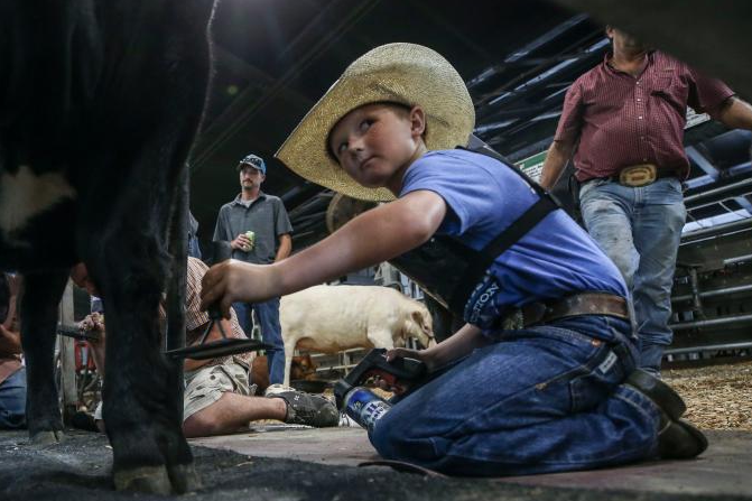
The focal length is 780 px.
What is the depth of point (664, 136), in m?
2.310
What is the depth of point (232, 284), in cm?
109.9
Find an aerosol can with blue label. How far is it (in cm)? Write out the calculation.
Pixel: (380, 376)
Opposite edges: (339, 409), (417, 360)
Size in pixels = √((417 - 339)² + (409 - 360)²) = 92 px
Actual size ≈ 19.3 cm
Distance = focal length × actual size / size in pixels = 780 × 19.3 / 92 = 163.6 cm
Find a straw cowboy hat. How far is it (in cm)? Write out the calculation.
Pixel: (378, 87)
Opposite edges: (284, 161), (456, 72)
Size in pixels = √((456 - 284)² + (161 - 72)²) = 194 px
Actual size ≈ 39.6 cm
Distance = focal length × actual size / size in pixels = 780 × 39.6 / 194 = 159.2 cm
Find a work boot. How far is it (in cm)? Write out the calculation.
Pixel: (669, 418)
Opposite edges: (640, 370), (694, 457)
Size in pixels = √((694 - 640)² + (457 - 370)²) = 102 px
Actual size ≈ 17.0 cm
Distance = focal length × actual size / size in pixels = 780 × 17.0 / 102 = 130.0 cm
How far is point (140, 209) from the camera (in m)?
1.100
